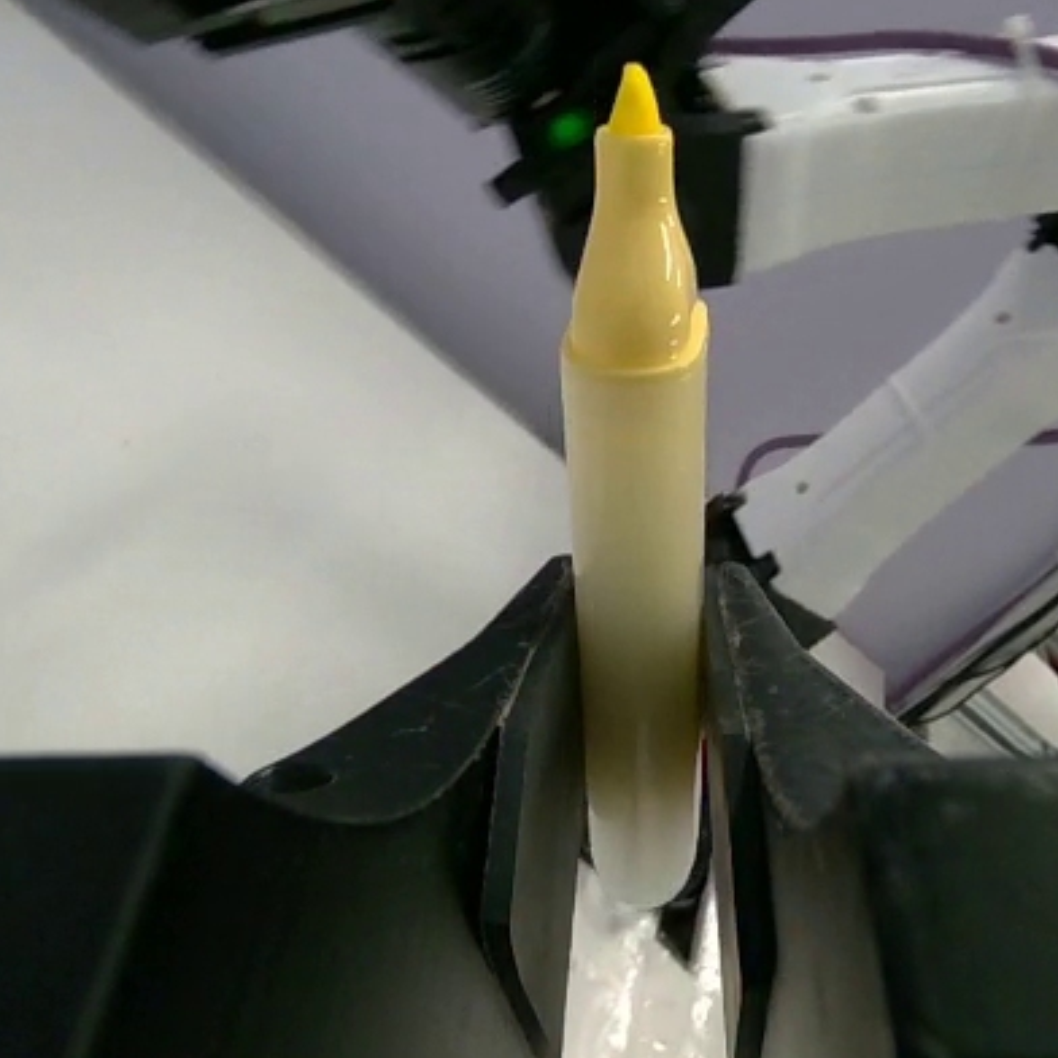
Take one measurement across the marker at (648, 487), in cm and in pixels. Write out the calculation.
Physical size ≈ 1.4 cm
Opposite edges: (570, 487), (703, 487)
Apparent size = 703 − 570 = 133 px
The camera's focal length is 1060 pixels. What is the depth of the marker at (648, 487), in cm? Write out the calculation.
Depth = focal length × physical size ÷ apparent size = 1060 × 1.4 ÷ 133 = 11.2 cm
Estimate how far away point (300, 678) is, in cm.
46.0
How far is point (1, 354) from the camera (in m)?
0.468
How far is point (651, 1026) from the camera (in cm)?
45.2
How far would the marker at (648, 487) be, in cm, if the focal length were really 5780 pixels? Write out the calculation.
Depth = focal length × physical size ÷ apparent size = 5780 × 1.4 ÷ 133 = 60.8 cm
